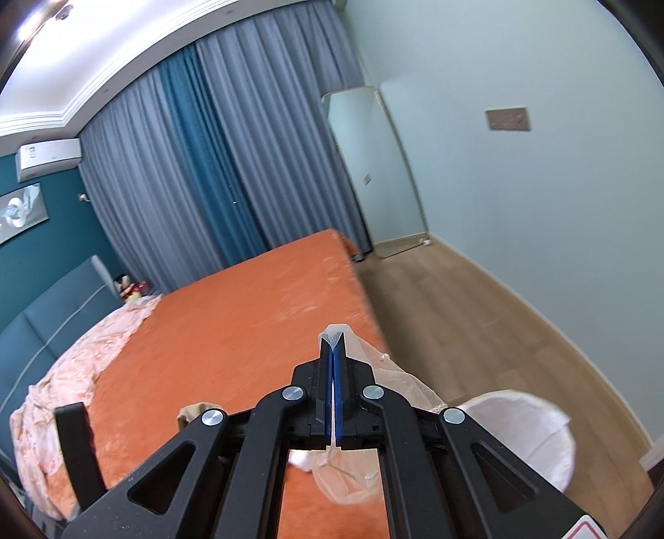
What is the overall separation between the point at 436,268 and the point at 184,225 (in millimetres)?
2018

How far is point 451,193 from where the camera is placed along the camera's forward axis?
4.674ft

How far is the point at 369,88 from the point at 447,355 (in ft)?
6.513

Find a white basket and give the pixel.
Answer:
[535, 435]

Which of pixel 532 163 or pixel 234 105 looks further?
pixel 234 105

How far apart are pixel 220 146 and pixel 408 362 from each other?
193.9 cm

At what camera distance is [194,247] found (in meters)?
1.989

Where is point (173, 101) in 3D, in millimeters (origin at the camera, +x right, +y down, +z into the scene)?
(-1321, -1465, 1445)

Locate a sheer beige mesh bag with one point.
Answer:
(399, 377)

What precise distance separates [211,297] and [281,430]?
1394 mm

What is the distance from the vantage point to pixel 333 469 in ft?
1.177

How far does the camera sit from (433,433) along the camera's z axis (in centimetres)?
6.6

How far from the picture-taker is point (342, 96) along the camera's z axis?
65.69 inches

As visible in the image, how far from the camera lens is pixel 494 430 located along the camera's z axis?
14.66 inches

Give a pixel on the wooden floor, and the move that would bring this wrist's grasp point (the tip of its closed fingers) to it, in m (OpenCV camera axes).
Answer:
(457, 315), offset (0.650, 0.158, 1.114)

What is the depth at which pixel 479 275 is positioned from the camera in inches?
54.77

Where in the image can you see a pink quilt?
[75,373]

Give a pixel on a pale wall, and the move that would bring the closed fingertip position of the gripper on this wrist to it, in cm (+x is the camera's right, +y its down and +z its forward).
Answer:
(540, 207), offset (80.1, -31.2, 60.6)

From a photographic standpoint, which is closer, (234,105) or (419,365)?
(419,365)

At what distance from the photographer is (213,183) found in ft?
5.808

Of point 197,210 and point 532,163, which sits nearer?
point 532,163

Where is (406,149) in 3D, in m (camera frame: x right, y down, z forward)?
(0.577, -1.016, 1.791)
